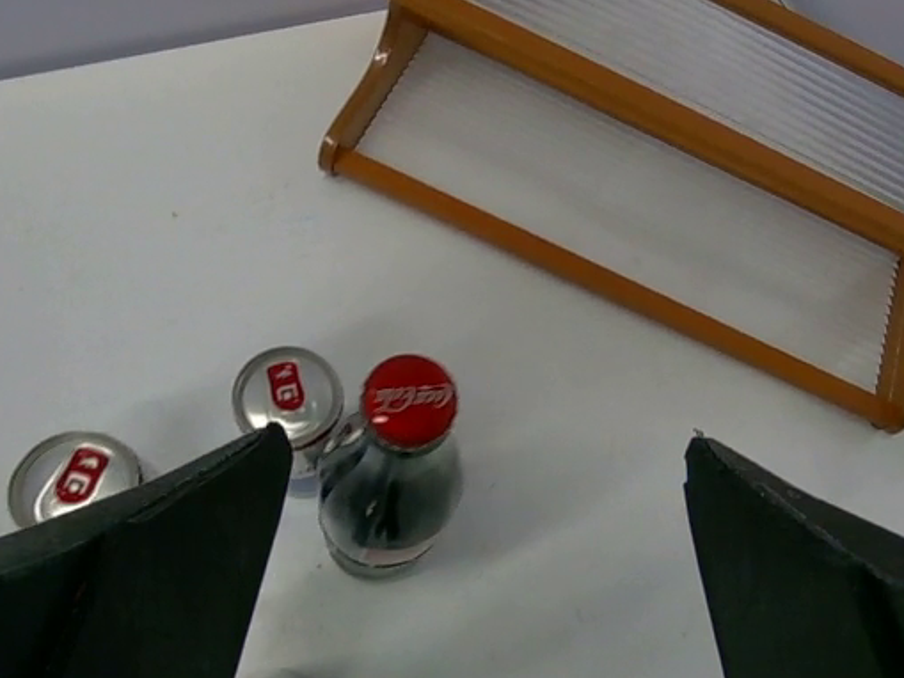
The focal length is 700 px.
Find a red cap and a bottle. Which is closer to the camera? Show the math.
Red cap: pixel (411, 402), depth ≈ 19.1 cm
Bottle: pixel (391, 473), depth ≈ 22.9 cm
Depths: 19.1 < 22.9
Answer: red cap
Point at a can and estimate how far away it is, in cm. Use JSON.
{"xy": [71, 469], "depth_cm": 30.1}
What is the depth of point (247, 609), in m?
0.129
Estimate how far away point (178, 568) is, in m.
0.102
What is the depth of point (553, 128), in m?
0.588
